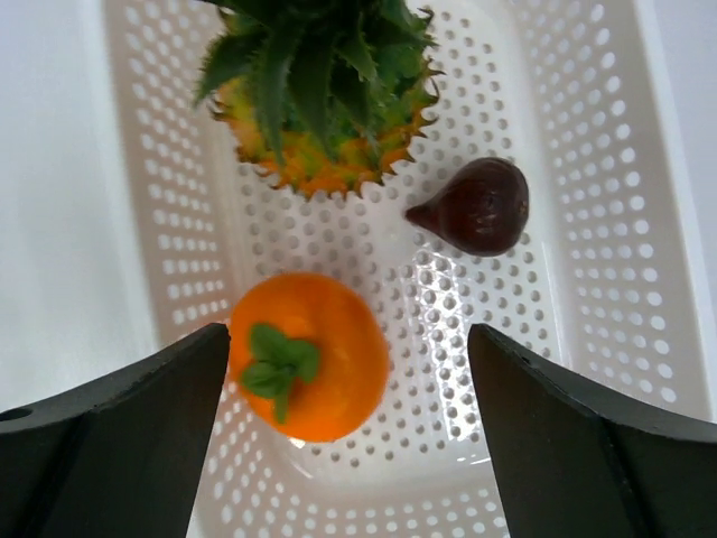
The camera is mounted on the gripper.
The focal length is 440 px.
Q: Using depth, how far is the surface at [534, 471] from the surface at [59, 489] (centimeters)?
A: about 8.9 cm
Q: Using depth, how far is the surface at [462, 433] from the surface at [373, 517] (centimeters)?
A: about 7.1 cm
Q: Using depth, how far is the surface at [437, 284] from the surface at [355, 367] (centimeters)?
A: about 9.2 cm
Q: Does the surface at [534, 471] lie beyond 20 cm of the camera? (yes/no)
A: no
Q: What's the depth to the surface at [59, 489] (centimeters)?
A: about 6.5 cm
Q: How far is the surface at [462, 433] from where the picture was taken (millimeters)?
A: about 266 mm
